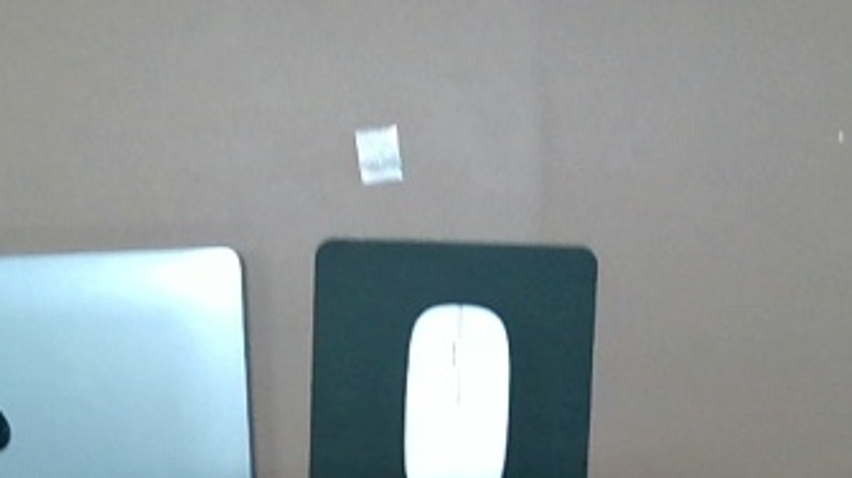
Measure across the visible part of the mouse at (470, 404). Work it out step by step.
Actual size ≈ 5.9 cm
Edges: (405, 404), (507, 404)
Size in pixels = 507 - 405 = 102 px
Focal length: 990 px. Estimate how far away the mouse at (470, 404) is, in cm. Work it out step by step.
Distance = focal length · actual size / size in pixels = 990 · 5.9 / 102 = 57.3 cm
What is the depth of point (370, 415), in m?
0.571
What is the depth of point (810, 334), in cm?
56.4
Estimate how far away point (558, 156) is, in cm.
55.8
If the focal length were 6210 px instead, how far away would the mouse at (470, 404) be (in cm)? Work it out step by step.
Distance = focal length · actual size / size in pixels = 6210 · 5.9 / 102 = 359.2 cm
